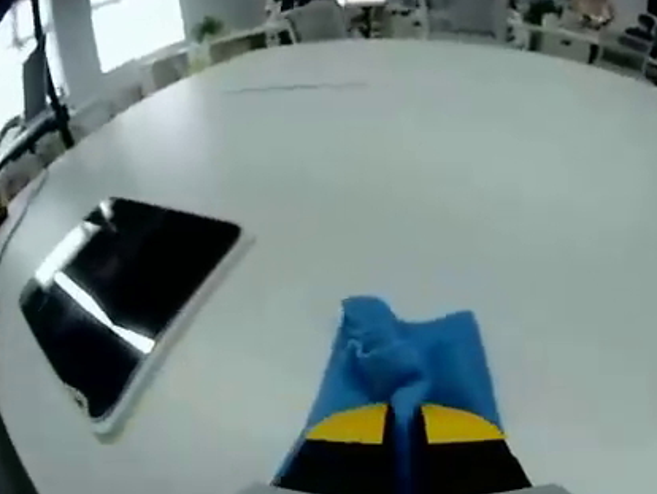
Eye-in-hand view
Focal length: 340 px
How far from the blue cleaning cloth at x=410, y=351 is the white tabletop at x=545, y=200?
around 17.7 centimetres

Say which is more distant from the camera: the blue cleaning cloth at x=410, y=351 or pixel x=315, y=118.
pixel x=315, y=118

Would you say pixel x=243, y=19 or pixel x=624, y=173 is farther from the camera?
pixel x=243, y=19

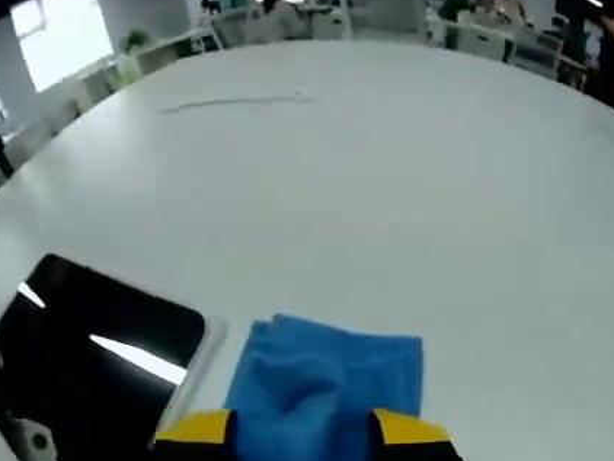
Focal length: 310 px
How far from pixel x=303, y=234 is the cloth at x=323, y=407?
around 12.9 centimetres

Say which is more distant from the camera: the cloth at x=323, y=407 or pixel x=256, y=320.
pixel x=256, y=320

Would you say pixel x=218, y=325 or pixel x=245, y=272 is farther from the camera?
pixel x=245, y=272

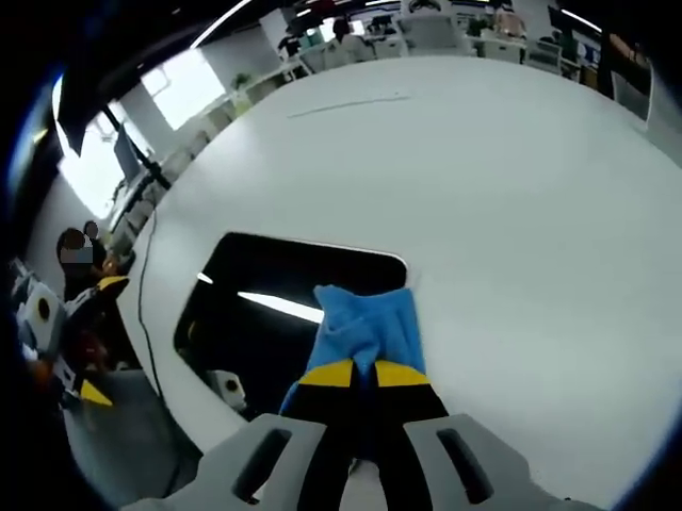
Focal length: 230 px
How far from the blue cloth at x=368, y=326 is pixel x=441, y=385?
around 6.3 centimetres

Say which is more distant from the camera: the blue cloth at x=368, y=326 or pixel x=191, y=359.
pixel x=191, y=359

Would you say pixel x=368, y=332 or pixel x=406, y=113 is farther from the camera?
pixel x=406, y=113

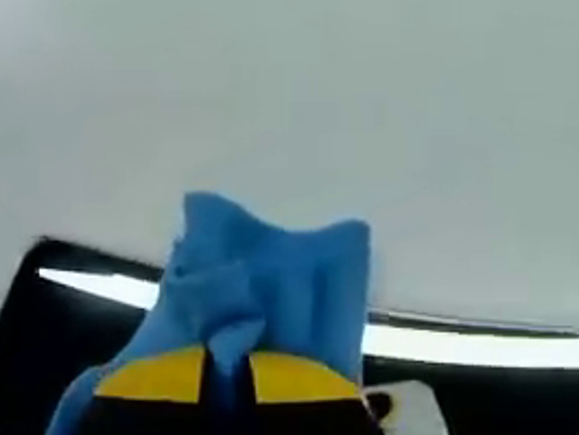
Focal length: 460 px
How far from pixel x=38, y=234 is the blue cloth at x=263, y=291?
around 11.7 centimetres

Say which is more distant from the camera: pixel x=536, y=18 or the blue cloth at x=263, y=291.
pixel x=536, y=18

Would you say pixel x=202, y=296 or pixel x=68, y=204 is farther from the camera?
pixel x=68, y=204

